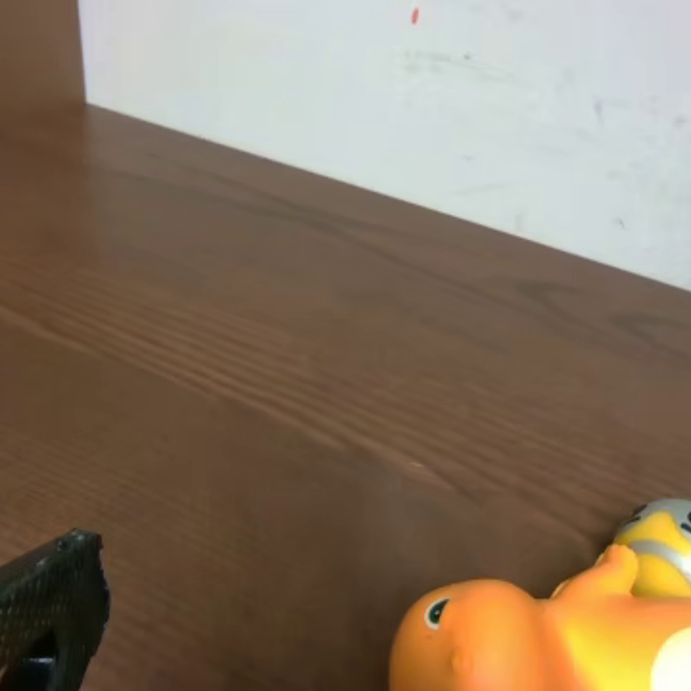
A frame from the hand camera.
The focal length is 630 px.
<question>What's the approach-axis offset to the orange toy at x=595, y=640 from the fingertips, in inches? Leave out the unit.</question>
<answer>2.9</answer>
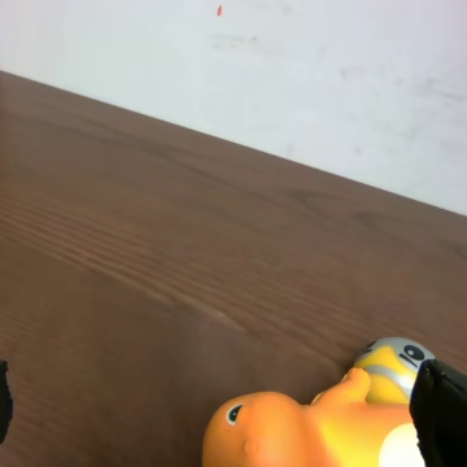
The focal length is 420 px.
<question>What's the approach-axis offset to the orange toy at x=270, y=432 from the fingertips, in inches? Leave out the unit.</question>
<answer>2.6</answer>
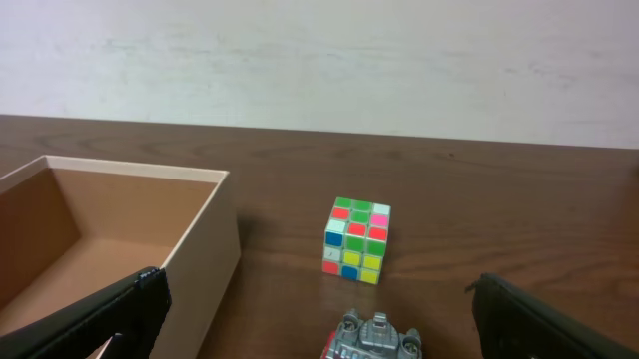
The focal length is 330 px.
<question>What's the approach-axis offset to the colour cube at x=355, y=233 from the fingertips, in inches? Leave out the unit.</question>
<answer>6.6</answer>
